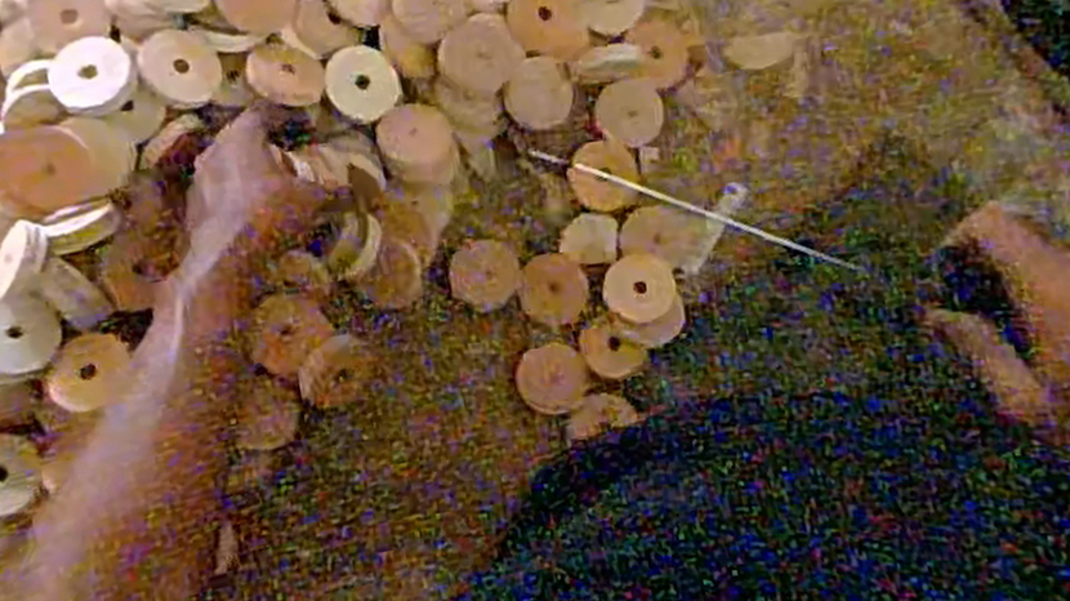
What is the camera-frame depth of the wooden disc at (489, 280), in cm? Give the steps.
Edges: (484, 239), (484, 312)
Real size parallel to the image plane ≈ 5.4 cm
Size in the image = 312 - 239 = 73 px
Focal length ≈ 1020 px
Distance from the camera = focal length * real size / size in the image = 1020 * 5.4 / 73 = 75.5 cm
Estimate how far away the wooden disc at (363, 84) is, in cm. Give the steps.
Edges: (324, 87), (402, 88)
Real size parallel to the image plane ≈ 5.5 cm
Size in the image = sqrt((402 - 324)^2 + (88 - 87)^2) = 78 px
Distance from the camera = focal length * real size / size in the image = 1020 * 5.5 / 78 = 71.9 cm
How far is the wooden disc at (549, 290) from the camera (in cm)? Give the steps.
Edges: (554, 253), (554, 328)
Real size parallel to the image plane ≈ 5.6 cm
Size in the image = 328 - 253 = 75 px
Distance from the camera = focal length * real size / size in the image = 1020 * 5.6 / 75 = 76.2 cm
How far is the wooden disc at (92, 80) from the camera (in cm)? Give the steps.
Edges: (47, 75), (137, 75)
Real size parallel to the image plane ≈ 5.7 cm
Size in the image = 137 - 47 = 90 px
Distance from the camera = focal length * real size / size in the image = 1020 * 5.7 / 90 = 64.6 cm
